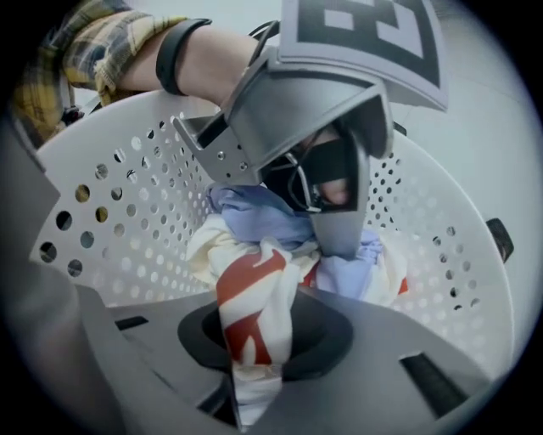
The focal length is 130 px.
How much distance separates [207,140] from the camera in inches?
3.76
